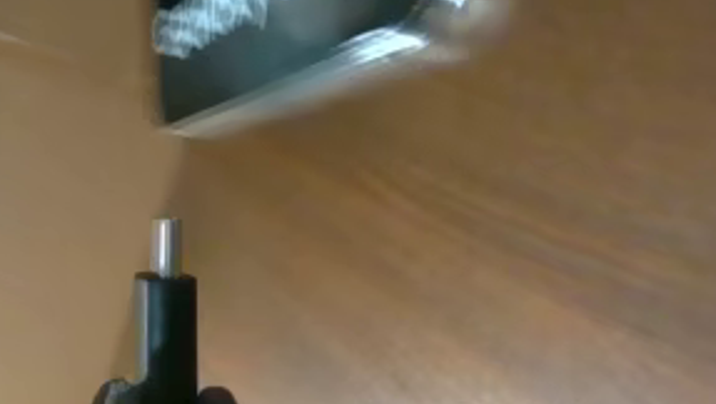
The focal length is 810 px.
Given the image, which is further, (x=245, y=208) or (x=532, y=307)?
(x=245, y=208)

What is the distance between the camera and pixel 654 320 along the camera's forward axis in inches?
14.30

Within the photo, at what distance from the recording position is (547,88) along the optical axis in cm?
43.6

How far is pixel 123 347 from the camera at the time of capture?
33.63 inches

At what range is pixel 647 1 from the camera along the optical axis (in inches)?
15.69

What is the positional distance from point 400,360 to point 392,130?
144 millimetres

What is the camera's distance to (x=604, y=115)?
0.404 m

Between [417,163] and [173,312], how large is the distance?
1.372 feet

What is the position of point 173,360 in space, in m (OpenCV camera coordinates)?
(-0.021, 0.018, 0.091)

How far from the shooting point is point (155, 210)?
32.65 inches

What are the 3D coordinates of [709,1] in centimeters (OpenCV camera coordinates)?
(14.5, -8.6, 37.3)

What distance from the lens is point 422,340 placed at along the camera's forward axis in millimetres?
470

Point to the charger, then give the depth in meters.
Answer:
[160,315], 0.092 meters

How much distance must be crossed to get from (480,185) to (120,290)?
0.498 metres

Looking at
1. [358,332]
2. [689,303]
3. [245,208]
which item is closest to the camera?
[689,303]

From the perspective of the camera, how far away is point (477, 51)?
48.6 cm

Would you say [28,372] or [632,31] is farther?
[28,372]

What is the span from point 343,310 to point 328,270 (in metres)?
0.034
